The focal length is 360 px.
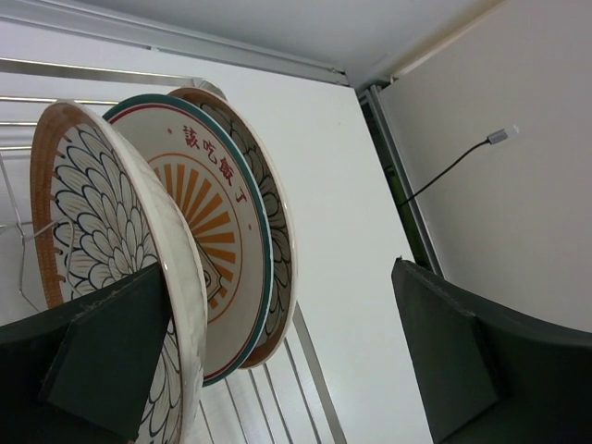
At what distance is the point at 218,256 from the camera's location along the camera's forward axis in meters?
0.24

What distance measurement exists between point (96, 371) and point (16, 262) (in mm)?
257

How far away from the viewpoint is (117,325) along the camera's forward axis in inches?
3.87

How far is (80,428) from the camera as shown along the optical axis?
0.08 m

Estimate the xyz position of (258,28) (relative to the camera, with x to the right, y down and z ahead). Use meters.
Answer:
(-0.063, -0.299, 0.555)

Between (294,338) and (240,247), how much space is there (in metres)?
0.26

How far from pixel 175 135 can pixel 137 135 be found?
0.03m

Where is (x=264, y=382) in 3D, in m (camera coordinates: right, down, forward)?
(-0.039, 0.176, 0.396)

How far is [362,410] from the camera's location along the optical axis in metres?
0.48

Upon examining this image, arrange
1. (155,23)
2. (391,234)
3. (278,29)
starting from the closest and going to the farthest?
(155,23), (278,29), (391,234)

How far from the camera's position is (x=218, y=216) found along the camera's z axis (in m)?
0.23

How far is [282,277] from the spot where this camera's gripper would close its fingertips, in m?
0.05

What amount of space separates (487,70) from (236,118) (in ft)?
2.33

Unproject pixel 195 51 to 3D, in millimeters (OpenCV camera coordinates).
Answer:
(-140, -230, 484)

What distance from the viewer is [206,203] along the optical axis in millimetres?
236

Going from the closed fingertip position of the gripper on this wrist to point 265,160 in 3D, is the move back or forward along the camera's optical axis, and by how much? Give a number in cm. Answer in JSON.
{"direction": "forward", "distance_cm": 4.6}

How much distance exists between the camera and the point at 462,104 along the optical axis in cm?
76.7

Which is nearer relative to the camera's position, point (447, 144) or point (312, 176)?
point (312, 176)

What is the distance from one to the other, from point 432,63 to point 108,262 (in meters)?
0.80

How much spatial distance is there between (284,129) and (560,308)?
640 millimetres

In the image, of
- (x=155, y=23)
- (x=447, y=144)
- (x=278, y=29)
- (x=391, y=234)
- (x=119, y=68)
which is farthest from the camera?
(x=447, y=144)

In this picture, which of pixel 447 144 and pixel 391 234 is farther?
pixel 447 144

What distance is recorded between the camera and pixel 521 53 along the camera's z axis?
682 millimetres

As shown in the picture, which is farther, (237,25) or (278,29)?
(278,29)

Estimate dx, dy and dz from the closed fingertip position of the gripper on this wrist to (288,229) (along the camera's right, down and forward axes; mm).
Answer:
(1, -15, 43)

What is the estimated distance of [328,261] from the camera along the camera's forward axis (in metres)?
0.52

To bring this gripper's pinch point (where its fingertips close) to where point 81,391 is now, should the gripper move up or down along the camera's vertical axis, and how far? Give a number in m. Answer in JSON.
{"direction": "down", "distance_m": 0.021}
